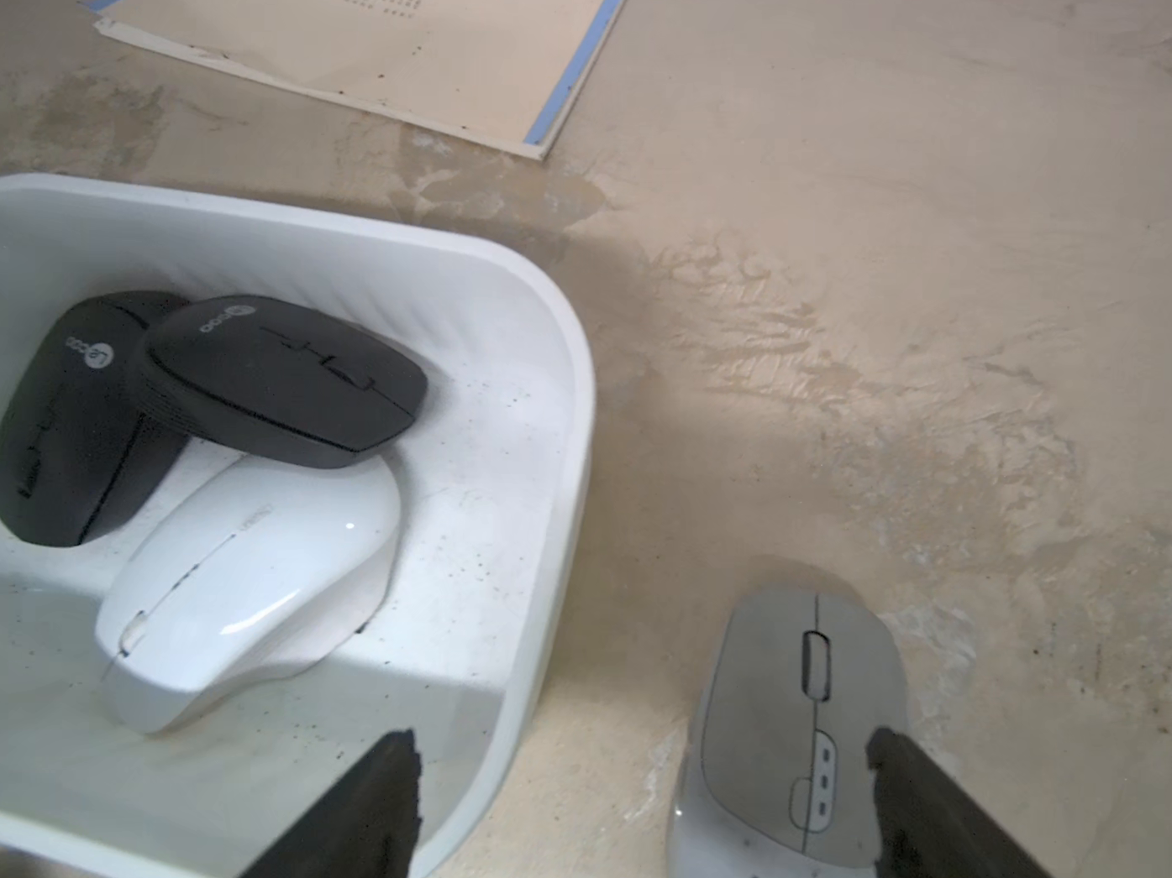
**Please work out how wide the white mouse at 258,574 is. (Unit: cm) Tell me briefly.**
Roughly 6.8 centimetres.

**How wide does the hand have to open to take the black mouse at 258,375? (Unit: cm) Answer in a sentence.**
That'd be about 5.6 centimetres.

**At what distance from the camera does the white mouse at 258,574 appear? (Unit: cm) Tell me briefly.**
18.4 centimetres, roughly.

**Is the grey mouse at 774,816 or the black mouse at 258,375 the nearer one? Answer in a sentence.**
That's the grey mouse.

